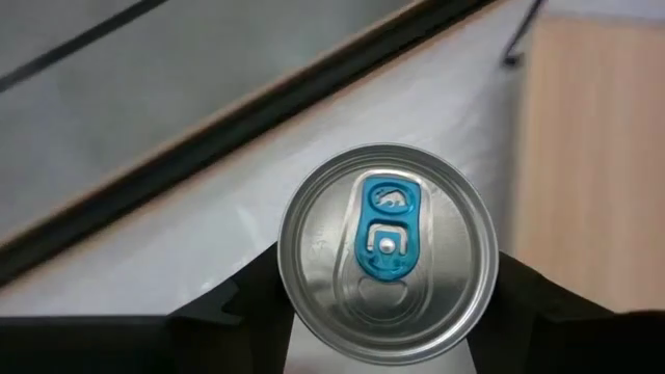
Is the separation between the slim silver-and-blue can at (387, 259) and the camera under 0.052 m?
no
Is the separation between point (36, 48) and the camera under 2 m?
yes
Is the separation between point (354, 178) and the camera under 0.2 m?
yes
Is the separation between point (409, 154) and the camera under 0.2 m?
yes
